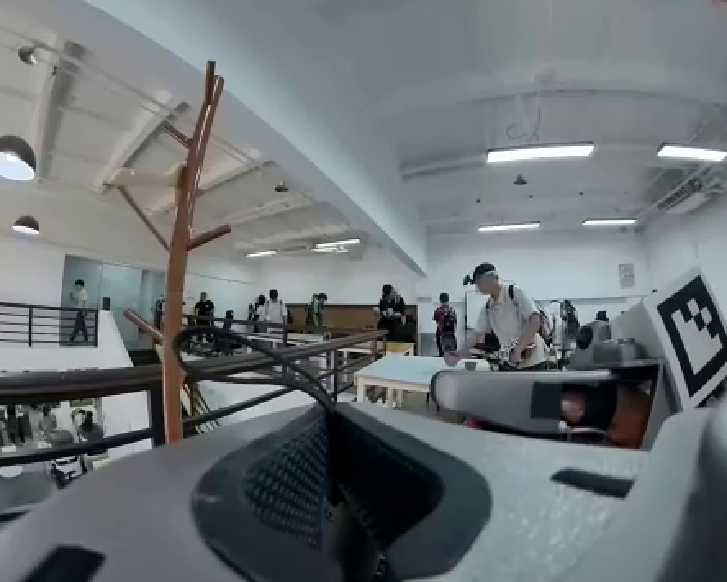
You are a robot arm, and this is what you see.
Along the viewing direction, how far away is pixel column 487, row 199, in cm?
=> 458 cm.
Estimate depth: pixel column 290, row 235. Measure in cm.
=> 594 cm.
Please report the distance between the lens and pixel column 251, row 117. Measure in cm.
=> 99 cm.
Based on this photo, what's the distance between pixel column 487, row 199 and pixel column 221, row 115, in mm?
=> 4907 mm.
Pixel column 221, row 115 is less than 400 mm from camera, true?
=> No.
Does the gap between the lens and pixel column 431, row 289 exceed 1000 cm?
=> No.
